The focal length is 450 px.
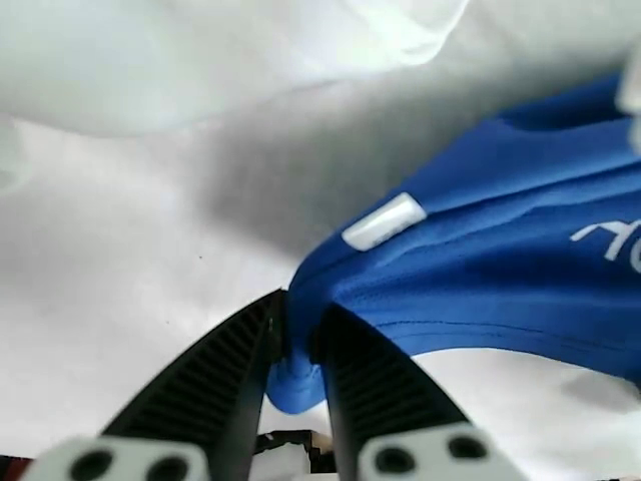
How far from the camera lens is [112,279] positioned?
0.538 ft

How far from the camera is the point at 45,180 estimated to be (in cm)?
13.5

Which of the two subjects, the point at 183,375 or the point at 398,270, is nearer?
the point at 183,375

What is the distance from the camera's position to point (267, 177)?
13.6cm

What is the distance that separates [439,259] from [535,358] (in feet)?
0.322

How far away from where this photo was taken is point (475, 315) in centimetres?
16.4

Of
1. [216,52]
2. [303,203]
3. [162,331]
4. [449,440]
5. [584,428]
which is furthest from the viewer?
[584,428]

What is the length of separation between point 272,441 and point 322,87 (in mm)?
214

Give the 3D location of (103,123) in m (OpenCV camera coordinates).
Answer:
(-0.058, -0.032, 0.122)

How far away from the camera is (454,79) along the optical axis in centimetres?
11.6

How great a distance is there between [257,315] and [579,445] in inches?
9.78

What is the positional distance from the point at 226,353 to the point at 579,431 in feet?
0.798

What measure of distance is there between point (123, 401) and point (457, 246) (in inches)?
7.17

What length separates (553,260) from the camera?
147 millimetres

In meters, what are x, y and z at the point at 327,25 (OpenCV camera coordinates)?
(0.002, -0.049, 0.102)

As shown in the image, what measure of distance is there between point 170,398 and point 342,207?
78 mm

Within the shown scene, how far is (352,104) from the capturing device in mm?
120

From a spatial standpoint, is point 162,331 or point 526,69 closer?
point 526,69

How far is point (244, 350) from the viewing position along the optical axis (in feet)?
0.353

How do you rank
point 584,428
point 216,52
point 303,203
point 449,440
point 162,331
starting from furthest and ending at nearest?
point 584,428
point 162,331
point 303,203
point 216,52
point 449,440

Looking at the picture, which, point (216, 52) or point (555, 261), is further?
point (555, 261)

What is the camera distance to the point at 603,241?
142 mm

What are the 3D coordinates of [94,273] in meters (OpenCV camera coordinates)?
(-0.080, 0.011, 0.162)
